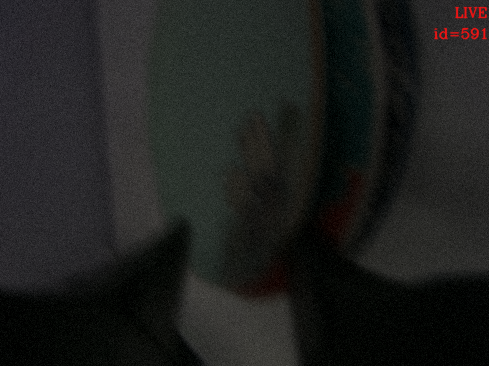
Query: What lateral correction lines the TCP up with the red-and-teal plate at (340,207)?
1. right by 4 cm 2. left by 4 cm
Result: 1
